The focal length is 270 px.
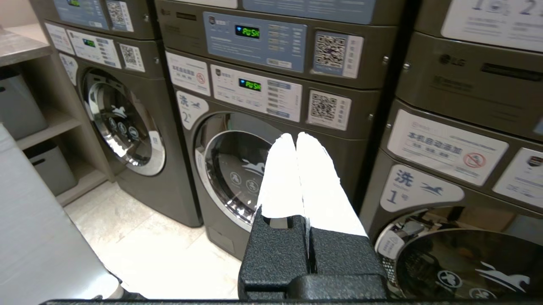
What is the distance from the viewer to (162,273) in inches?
51.30

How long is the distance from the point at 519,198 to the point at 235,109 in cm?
68.8

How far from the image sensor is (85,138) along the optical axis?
160.5 centimetres

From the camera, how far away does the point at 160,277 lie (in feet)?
4.237

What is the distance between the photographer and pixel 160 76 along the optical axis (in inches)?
38.53

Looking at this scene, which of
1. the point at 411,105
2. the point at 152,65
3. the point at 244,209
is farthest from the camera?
the point at 244,209

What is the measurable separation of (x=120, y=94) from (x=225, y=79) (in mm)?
639

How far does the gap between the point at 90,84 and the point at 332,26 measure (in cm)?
117.1

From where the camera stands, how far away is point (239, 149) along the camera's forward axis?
3.061 feet

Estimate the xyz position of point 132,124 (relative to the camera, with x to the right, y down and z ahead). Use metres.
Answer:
(-0.637, -0.129, 1.228)

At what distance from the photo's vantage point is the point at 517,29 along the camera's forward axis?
0.400m

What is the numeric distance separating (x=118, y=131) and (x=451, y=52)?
1.359m

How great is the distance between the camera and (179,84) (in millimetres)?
896

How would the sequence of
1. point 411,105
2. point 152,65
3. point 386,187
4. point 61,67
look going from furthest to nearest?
point 61,67 > point 152,65 > point 386,187 > point 411,105

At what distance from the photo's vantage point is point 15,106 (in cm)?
132.6

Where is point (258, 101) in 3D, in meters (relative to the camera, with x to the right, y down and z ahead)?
(-0.041, -0.144, 0.751)

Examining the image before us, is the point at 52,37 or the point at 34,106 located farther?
the point at 34,106

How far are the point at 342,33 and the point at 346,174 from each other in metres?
0.371

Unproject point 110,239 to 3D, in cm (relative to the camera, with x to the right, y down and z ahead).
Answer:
(-87.6, 46.3, 145.3)

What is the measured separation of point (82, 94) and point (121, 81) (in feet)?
1.362

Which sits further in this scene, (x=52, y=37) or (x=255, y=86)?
(x=52, y=37)

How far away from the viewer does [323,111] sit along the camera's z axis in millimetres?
679

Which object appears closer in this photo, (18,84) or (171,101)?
(171,101)
